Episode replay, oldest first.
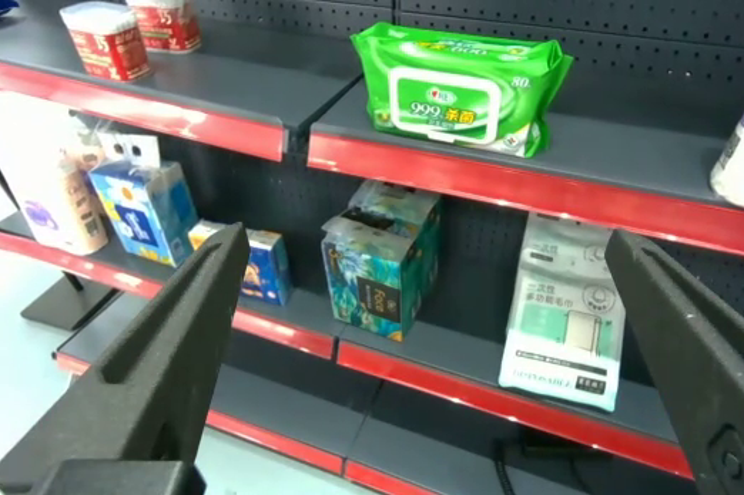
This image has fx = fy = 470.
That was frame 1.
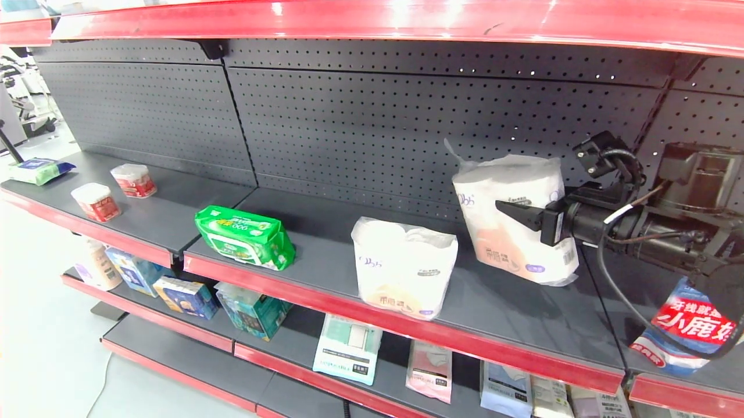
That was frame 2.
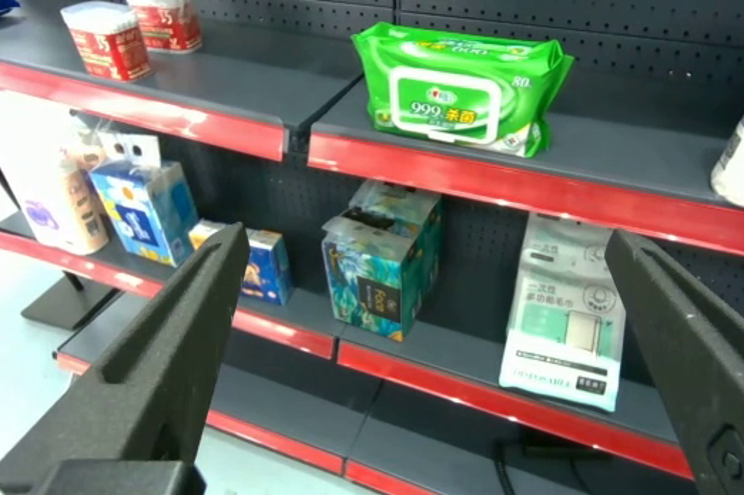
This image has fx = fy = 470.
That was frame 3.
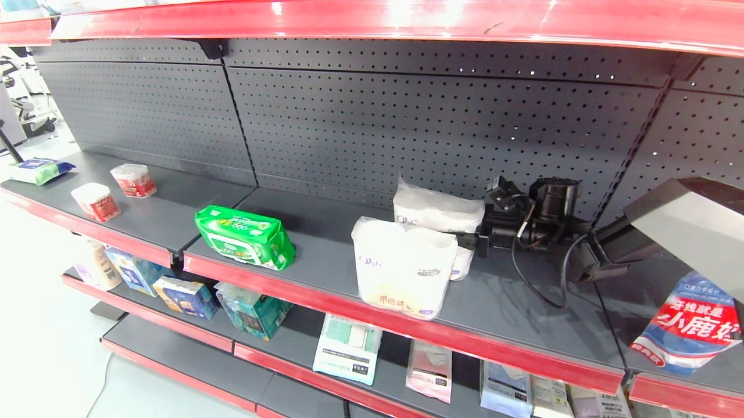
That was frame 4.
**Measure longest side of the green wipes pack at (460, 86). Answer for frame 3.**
189 millimeters

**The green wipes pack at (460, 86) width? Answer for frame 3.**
110 millimeters

